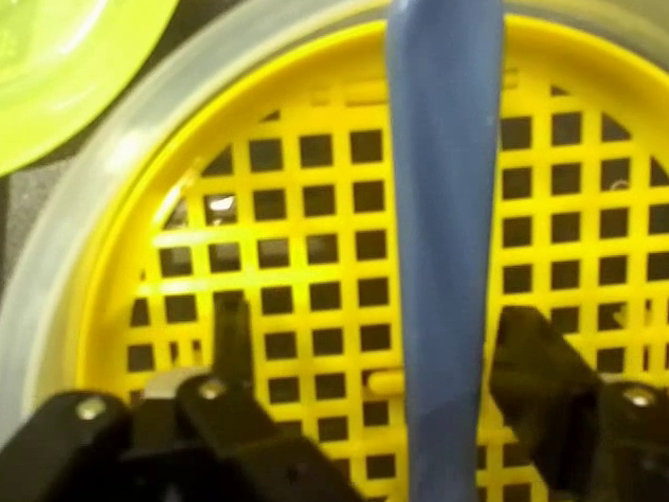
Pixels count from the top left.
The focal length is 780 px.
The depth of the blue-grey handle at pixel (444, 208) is 0.133m.
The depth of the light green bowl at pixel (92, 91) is 0.147m.
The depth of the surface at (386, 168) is 0.167m.
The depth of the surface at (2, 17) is 0.172m.
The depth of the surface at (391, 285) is 0.176m.
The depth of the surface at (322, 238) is 0.174m.
